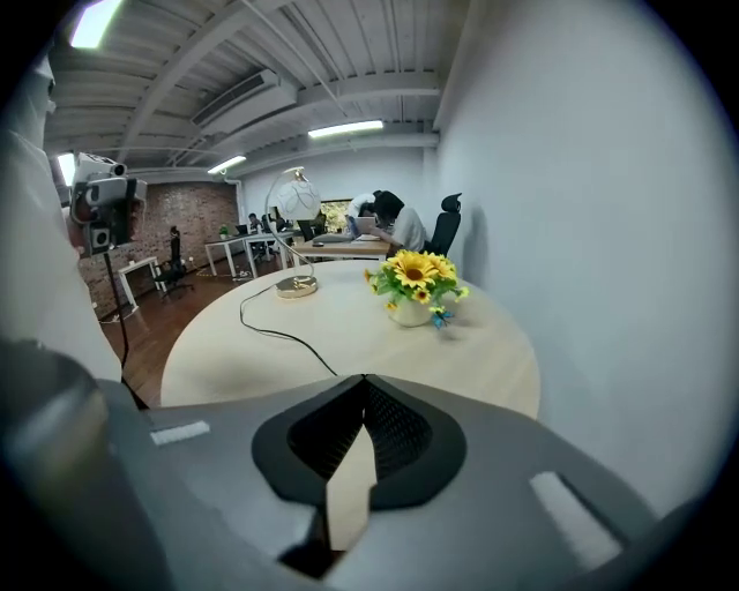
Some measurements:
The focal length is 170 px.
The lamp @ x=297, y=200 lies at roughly 42 cm from the camera.
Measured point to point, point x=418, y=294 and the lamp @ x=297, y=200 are 40 cm apart.
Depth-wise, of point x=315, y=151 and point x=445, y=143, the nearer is point x=445, y=143.
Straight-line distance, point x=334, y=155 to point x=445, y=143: 255 cm.
